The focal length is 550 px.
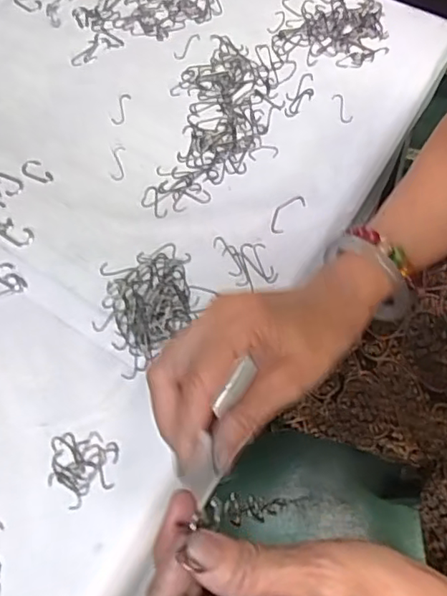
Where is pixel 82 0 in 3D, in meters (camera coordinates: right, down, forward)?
(-0.164, -0.347, 0.615)

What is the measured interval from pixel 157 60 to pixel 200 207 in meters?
0.189

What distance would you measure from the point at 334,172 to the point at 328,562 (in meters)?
0.361

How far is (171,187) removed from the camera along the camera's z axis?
52.6 cm

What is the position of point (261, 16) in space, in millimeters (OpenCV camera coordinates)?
(41, -313, 570)

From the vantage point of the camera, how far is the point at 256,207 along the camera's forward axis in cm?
50.3

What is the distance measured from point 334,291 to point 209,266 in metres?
0.202

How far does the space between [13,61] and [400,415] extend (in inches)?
21.70

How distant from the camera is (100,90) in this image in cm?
57.4

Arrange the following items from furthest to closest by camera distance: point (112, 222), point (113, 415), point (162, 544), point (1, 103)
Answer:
point (1, 103) → point (112, 222) → point (113, 415) → point (162, 544)

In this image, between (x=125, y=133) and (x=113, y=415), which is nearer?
(x=113, y=415)

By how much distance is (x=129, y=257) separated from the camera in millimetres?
511

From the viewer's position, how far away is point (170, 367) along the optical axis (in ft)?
0.944

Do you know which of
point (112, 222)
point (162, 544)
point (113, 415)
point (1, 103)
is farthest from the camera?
point (1, 103)

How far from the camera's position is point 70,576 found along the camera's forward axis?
0.445 m

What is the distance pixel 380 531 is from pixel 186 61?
3.144ft

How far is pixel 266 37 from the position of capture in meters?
0.562

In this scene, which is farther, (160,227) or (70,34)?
(70,34)

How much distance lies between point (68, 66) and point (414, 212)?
1.388 feet

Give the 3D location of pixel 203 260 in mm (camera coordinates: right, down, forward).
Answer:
(-17, -37, 499)

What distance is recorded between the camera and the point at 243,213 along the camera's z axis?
0.503 metres

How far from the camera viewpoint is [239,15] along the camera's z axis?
1.888 ft

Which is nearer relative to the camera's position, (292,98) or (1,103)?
(292,98)
